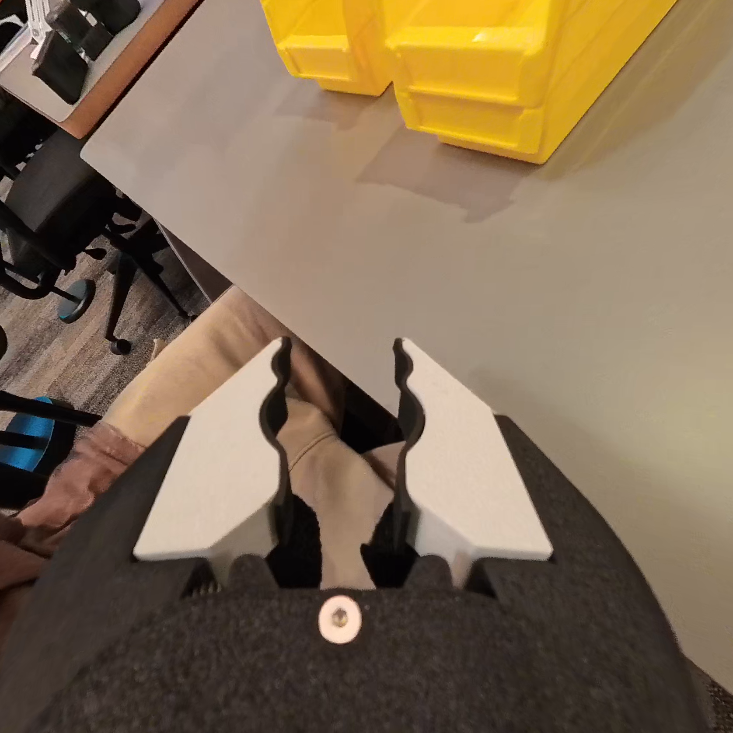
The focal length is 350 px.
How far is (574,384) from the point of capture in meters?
0.176

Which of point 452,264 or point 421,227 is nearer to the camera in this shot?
point 452,264

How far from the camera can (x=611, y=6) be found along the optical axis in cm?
18.2

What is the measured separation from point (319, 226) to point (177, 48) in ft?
1.824

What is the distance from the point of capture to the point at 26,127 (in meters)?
1.422

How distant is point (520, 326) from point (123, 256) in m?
1.546

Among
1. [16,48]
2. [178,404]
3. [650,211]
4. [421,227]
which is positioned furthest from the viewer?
[16,48]

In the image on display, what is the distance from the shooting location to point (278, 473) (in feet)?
0.246

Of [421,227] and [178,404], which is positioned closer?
[421,227]

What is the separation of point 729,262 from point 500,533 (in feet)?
0.632

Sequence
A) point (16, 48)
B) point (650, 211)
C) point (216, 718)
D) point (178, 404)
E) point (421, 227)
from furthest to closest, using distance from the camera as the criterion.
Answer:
1. point (16, 48)
2. point (178, 404)
3. point (421, 227)
4. point (650, 211)
5. point (216, 718)

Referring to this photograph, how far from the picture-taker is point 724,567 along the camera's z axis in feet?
0.443

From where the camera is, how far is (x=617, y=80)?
0.762 feet

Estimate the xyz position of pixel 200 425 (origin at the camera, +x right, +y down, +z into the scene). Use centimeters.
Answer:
(-4.3, 1.5, 8.7)

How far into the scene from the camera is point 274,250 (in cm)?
29.6

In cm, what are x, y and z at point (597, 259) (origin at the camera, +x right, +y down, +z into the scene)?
(12.0, -5.6, 19.5)

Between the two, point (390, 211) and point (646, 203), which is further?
point (390, 211)

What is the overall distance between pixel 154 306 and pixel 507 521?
5.446ft

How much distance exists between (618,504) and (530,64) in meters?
0.198

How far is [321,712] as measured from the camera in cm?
4.0

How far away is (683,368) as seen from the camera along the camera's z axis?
16.3cm

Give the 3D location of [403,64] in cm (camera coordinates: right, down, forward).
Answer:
(2.0, -17.3, 20.9)

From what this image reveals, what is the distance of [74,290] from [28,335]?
1.373 feet
